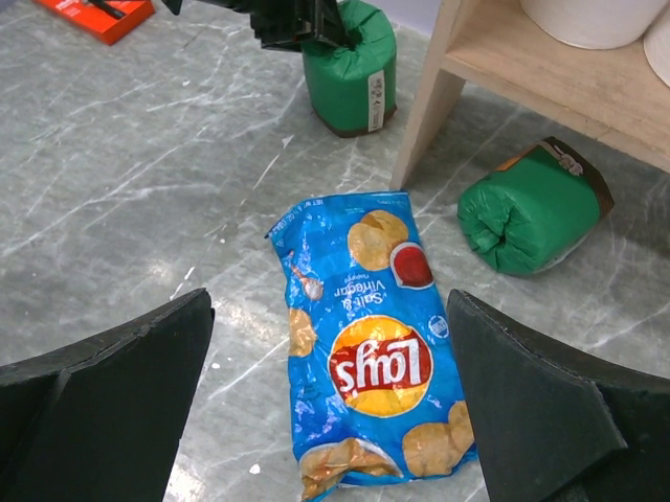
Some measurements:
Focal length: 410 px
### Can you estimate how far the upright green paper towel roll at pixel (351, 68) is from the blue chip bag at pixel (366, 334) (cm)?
Somewhere around 28.8 cm.

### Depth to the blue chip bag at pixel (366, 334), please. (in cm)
I'd say 41.0 cm.

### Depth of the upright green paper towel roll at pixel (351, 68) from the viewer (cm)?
I'd estimate 45.4 cm.

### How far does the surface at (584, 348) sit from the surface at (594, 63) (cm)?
About 29.4 cm apart.

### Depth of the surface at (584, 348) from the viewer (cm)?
Its depth is about 44.8 cm.

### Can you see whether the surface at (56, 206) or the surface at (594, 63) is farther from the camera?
Farther: the surface at (56, 206)

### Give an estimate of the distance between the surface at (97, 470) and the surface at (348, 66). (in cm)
Best guess: 45.0 cm.

